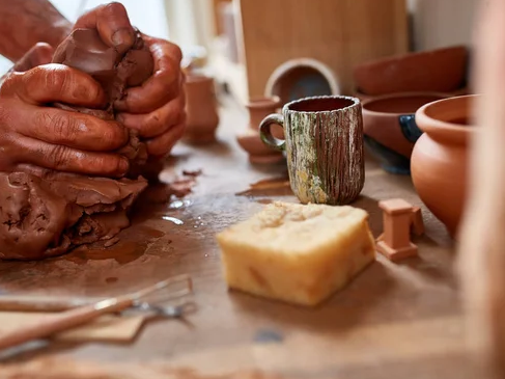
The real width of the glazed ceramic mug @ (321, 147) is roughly 8.0 cm.
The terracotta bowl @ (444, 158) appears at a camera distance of 74.3 cm.
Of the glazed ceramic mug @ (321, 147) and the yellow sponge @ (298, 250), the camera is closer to the yellow sponge.
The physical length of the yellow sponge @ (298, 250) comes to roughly 12.5 cm.
